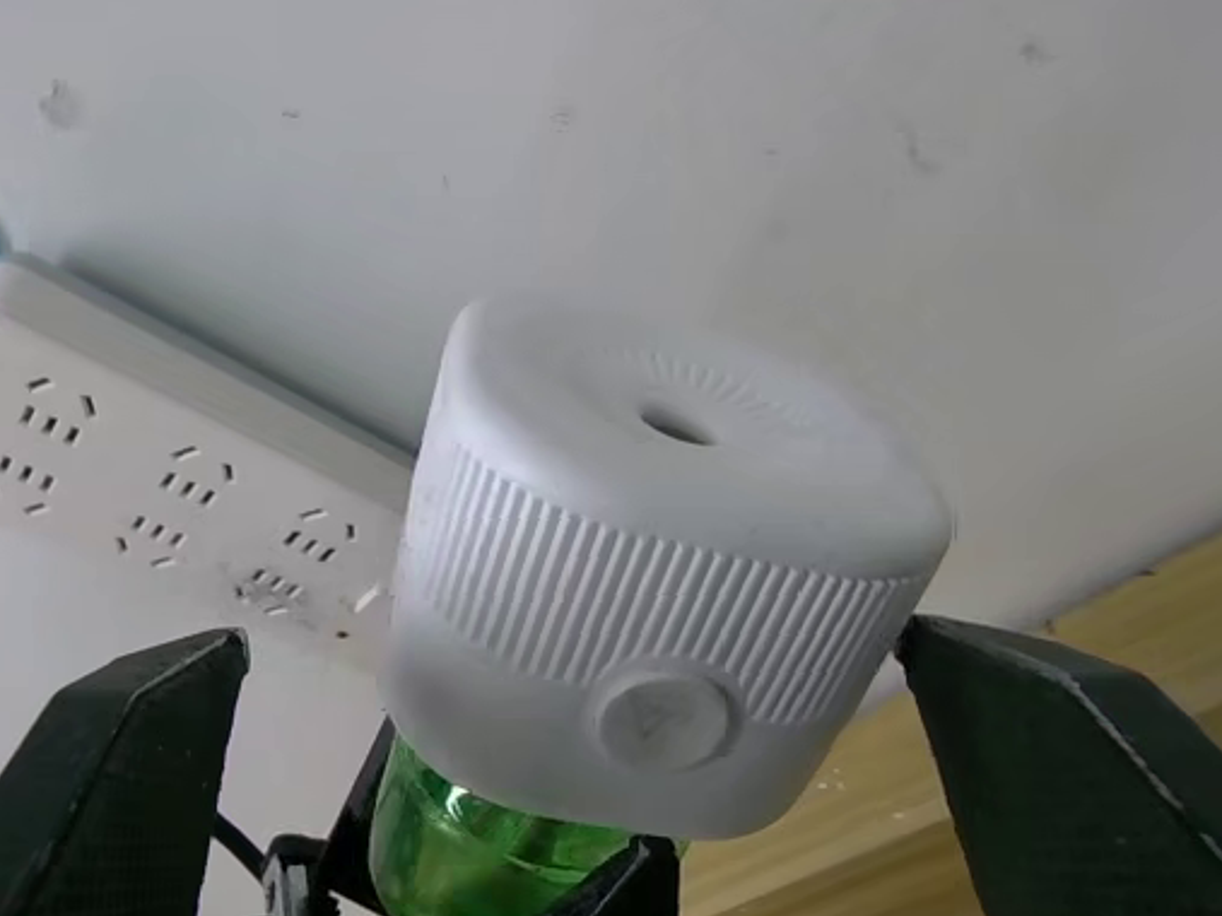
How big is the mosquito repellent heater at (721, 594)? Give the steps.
Real size ≈ 5.0 cm
Opposite edges: (405, 526), (900, 633)
Apparent size = √((900 − 405)² + (633 − 526)²) = 506 px
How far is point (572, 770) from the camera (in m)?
0.10
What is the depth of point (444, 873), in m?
0.13
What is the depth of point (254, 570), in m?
0.31
